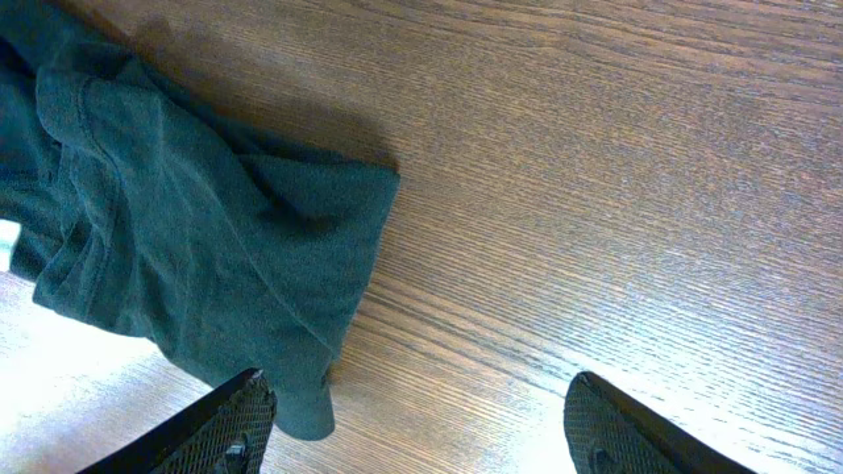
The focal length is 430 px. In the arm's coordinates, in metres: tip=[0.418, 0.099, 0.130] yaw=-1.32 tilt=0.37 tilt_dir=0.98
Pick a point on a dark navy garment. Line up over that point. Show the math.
Dark navy garment: at (200, 235)
Going straight down, the gripper lands at: (483, 262)
Offset right in the picture ≈ -0.165 m
Offset up in the picture ≈ 0.010 m
Picture right, in the arm's axes = (cos(yaw), sin(yaw)) = (cos(-1.32), sin(-1.32)) = (0.248, -0.969)
Picture up, in the arm's axes = (-sin(yaw), cos(yaw)) = (0.969, 0.248)
Move = offset right × picture right + offset up × picture up = -0.165 × (0.248, -0.969) + 0.010 × (0.969, 0.248) = (-0.031, 0.162) m
New position = tip + move = (0.418, 0.099) + (-0.031, 0.162) = (0.387, 0.261) m
Distance to move = √((-0.031)² + 0.162²) = 0.165 m
Lined up already (within 0.02 m)? 0.165 ≥ 0.02, so no
